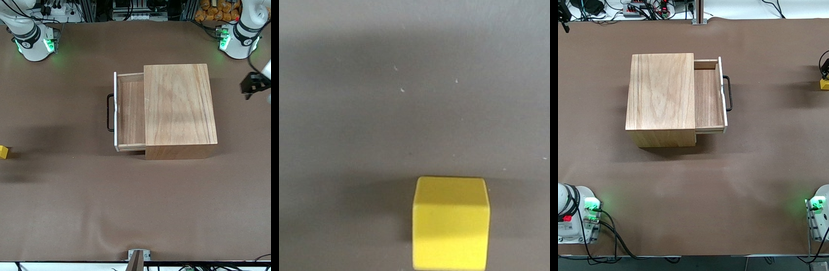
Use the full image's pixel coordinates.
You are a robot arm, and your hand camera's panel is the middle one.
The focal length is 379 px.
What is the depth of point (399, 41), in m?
0.259
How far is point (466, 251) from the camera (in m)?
0.257
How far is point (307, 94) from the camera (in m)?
0.272
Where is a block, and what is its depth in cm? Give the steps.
Position in the image: (450, 225)
Edge pixels: (411, 224), (489, 224)
Apparent span = 489 − 411 = 78 px
Actual span ≈ 5.1 cm
Depth = focal length × actual span ÷ apparent span = 379 × 5.1 ÷ 78 = 24.8 cm
